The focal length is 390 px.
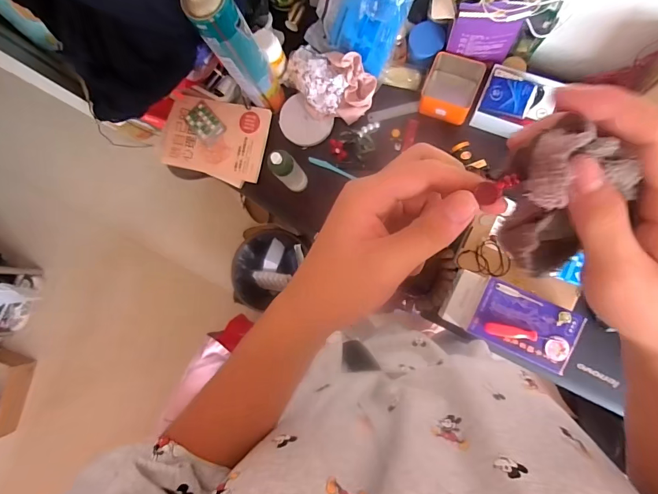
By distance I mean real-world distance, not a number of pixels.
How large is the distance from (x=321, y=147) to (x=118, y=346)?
1737 mm

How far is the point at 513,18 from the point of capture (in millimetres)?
561

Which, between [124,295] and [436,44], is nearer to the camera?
[436,44]

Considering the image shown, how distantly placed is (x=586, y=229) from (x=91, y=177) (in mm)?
2081

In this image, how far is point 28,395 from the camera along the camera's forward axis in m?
1.67

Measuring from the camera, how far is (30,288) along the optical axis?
163.5cm

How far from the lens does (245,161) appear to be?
0.78 meters

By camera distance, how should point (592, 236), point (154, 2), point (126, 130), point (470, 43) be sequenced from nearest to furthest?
1. point (592, 236)
2. point (154, 2)
3. point (470, 43)
4. point (126, 130)

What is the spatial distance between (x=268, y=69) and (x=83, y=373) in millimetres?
1831

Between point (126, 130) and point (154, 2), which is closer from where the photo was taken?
point (154, 2)

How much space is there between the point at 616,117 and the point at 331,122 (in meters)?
0.63

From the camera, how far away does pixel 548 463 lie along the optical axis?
0.835 feet

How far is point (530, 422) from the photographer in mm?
297

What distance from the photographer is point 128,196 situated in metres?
1.87

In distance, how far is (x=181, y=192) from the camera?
200.1 centimetres

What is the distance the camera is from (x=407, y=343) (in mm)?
524

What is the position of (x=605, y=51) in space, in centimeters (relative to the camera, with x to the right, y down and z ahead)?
(45.4, -32.1, 64.2)

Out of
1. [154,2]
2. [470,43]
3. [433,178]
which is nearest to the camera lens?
[433,178]

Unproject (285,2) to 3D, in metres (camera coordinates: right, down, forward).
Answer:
(-0.087, -0.496, 0.792)

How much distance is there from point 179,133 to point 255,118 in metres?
0.16

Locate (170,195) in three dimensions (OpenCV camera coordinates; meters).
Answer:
(-0.800, -0.258, 1.969)

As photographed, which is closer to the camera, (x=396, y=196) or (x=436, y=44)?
(x=396, y=196)

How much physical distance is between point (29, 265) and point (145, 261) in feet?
1.56
